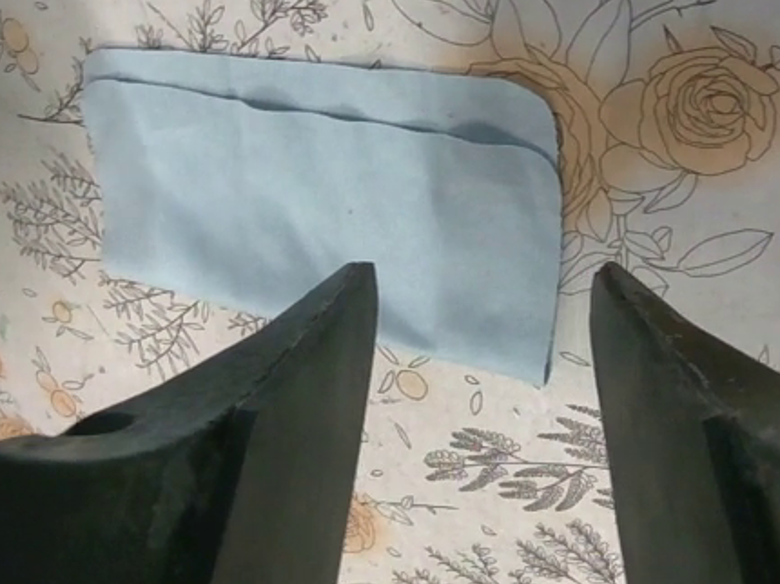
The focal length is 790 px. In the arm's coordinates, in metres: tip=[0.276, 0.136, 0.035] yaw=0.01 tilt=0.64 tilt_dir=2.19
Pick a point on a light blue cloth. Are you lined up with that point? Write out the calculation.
Light blue cloth: at (287, 169)
Where the gripper would land, going straight down: (537, 217)
Offset right in the picture: about -0.067 m
Offset up in the picture: about 0.003 m
Picture right, in the arm's axes = (cos(yaw), sin(yaw)) = (cos(0.01), sin(0.01)) = (1.000, 0.010)
Picture up, in the arm's axes = (-sin(yaw), cos(yaw)) = (-0.010, 1.000)
Move = offset right * picture right + offset up * picture up = -0.067 * (1.000, 0.010) + 0.003 * (-0.010, 1.000) = (-0.067, 0.002) m
Target = tip + move = (0.276, 0.136) + (-0.067, 0.002) = (0.209, 0.138) m
Length of the move = sqrt((-0.067)^2 + 0.002^2) = 0.067 m
Lined up (within 0.02 m)? 0.067 >= 0.02, so no
